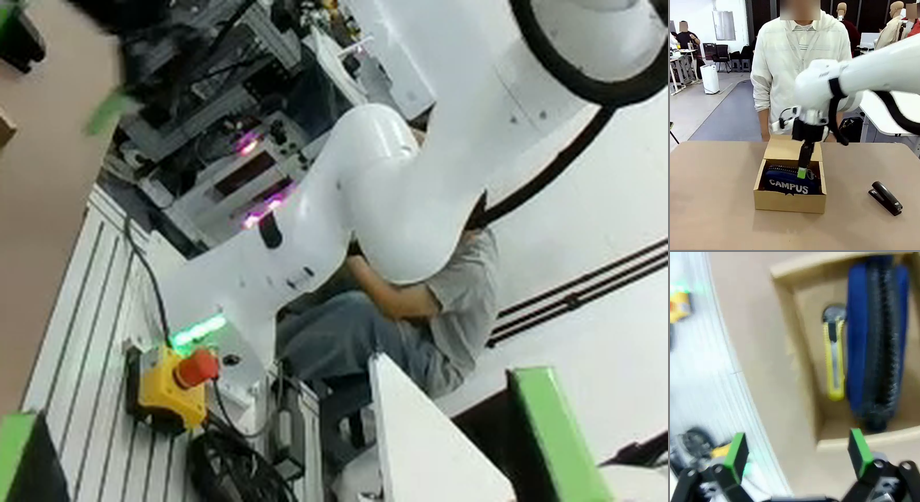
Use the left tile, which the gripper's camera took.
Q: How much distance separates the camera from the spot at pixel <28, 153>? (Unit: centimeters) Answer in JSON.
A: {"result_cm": 75.7}
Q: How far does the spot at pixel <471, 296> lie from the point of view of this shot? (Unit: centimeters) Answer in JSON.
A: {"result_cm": 251.3}
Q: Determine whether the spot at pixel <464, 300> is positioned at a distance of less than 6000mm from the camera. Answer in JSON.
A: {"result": true}
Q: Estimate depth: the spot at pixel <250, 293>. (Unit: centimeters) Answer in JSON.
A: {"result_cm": 101.8}
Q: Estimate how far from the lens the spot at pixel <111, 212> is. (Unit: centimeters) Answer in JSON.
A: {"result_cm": 109.7}
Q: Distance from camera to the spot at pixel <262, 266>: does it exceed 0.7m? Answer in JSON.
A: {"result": true}
